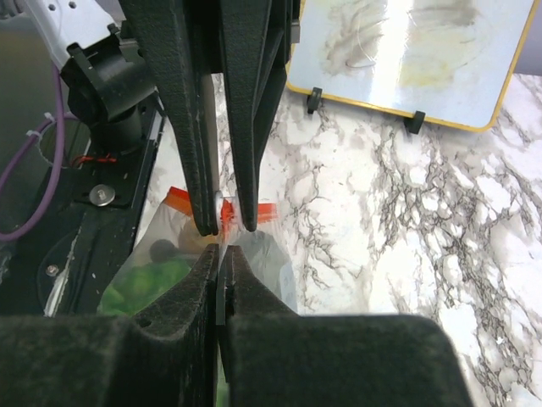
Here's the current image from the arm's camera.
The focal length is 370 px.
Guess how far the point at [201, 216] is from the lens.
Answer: ~0.126 meters.
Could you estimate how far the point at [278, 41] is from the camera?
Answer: ~0.144 meters.
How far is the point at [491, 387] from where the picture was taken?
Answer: ~0.376 meters.
